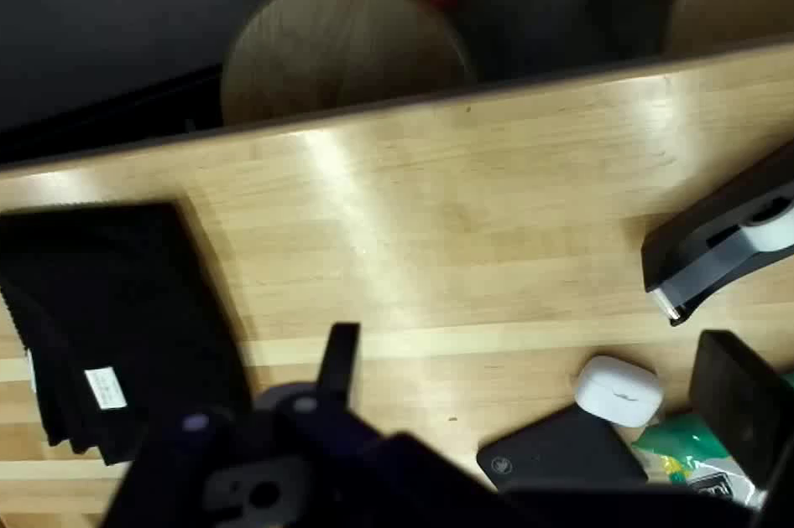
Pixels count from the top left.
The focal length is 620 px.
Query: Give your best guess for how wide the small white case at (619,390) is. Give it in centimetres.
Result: ~6.6 centimetres
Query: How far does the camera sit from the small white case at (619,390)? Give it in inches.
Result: ~18.5 inches
